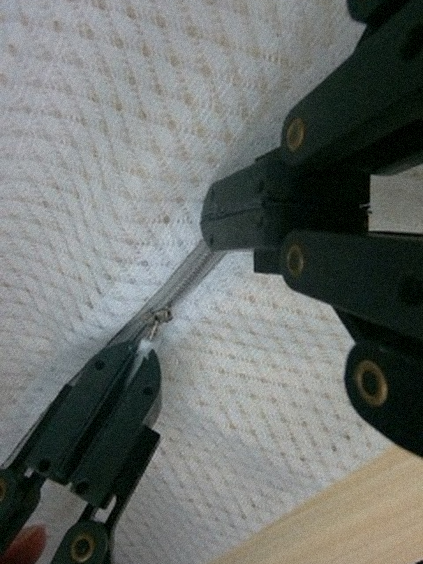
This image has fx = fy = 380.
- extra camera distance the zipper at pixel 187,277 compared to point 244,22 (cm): 3
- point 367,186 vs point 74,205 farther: point 74,205
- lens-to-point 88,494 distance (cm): 10
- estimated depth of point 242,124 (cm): 10
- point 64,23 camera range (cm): 10
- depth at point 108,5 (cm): 9
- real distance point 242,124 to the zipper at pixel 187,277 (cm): 5
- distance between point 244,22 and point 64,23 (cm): 5
